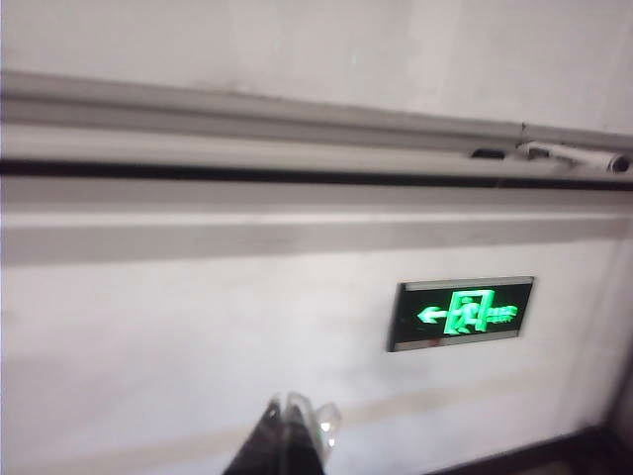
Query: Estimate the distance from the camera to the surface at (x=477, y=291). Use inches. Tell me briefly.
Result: Close to 39.4 inches.
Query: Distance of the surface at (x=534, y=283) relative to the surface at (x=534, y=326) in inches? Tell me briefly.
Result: Roughly 5.2 inches.
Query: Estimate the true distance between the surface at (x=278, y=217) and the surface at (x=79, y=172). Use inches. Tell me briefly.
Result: Around 16.5 inches.
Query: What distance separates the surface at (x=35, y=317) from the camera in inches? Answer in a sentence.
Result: The camera is 25.7 inches from the surface at (x=35, y=317).
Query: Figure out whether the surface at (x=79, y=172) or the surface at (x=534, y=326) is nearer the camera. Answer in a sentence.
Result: It's the surface at (x=79, y=172).
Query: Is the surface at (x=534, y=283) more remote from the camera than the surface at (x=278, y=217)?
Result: yes
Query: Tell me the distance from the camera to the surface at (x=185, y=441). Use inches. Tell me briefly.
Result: Depth: 33.1 inches.
